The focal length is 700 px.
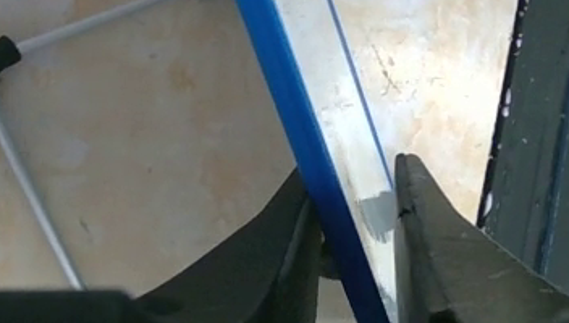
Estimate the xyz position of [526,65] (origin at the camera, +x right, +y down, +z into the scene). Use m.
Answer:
(0.156, -0.062, 0.434)

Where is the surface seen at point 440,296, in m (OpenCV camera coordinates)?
(0.018, 0.015, 0.081)

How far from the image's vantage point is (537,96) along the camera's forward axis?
441 millimetres

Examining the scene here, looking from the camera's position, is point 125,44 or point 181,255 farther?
point 181,255

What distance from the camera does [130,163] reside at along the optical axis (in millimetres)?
298

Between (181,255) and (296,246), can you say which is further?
(181,255)

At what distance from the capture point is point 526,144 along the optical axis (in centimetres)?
43.9

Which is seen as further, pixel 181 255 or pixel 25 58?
pixel 181 255

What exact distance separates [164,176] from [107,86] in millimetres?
45

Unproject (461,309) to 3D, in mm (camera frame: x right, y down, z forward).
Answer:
(19, 16, 75)

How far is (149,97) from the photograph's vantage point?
11.80 inches

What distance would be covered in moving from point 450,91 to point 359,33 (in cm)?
7.6

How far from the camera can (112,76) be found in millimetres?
290

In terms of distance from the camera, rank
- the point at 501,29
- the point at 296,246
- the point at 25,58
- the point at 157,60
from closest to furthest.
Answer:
1. the point at 296,246
2. the point at 25,58
3. the point at 157,60
4. the point at 501,29

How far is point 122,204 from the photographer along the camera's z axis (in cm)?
29.8

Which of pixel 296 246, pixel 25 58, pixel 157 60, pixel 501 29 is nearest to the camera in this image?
pixel 296 246

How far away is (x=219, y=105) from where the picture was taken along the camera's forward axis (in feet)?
1.04

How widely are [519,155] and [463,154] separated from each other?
2.02 inches

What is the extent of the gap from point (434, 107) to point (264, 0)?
0.30 meters

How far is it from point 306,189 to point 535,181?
0.36 metres

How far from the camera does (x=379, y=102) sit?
36.9 cm

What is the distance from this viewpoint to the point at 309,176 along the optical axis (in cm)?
11.9

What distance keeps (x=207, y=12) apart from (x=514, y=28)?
219 millimetres
